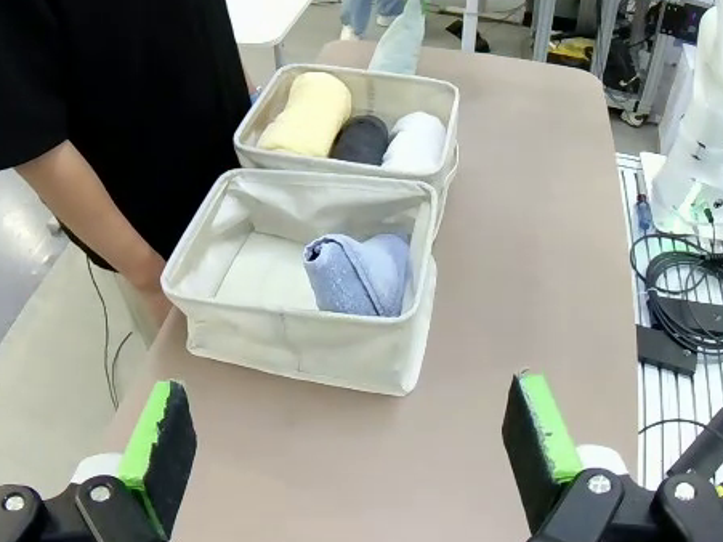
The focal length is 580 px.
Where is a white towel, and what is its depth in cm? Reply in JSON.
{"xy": [414, 141], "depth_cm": 78.9}
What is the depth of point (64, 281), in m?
1.960
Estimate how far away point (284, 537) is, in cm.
52.7
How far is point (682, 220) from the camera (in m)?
0.978
